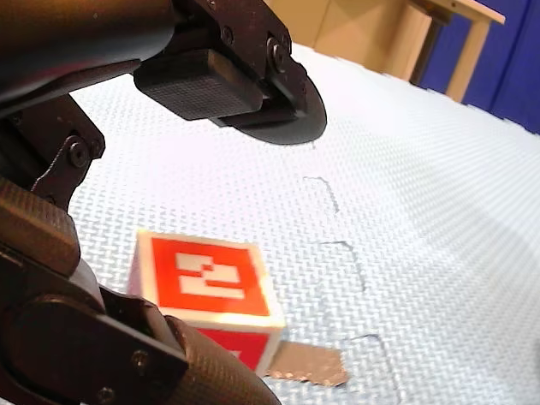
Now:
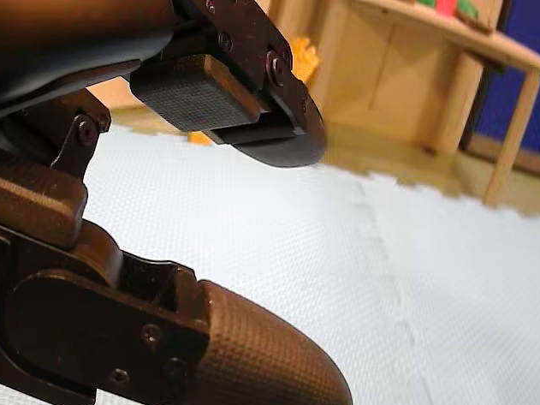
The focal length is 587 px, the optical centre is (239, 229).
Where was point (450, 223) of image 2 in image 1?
[374, 80]
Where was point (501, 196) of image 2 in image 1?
hidden
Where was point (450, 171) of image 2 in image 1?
hidden
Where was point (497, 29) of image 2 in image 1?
out of view
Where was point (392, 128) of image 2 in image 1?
hidden
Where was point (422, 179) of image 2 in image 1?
hidden
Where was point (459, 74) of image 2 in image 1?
[403, 30]
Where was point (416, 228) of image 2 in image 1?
[333, 76]
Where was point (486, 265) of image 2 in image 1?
[415, 114]
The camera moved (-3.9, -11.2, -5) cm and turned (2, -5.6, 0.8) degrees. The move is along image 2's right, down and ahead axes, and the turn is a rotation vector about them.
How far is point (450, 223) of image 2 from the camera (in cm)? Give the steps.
Same point in image 1: (374, 80)
Lens distortion: too large to triangulate
Estimated depth ≈ 53.6 cm
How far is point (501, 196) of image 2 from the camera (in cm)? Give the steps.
Same point in image 1: hidden, so can't triangulate
Estimated depth ≈ 211.9 cm
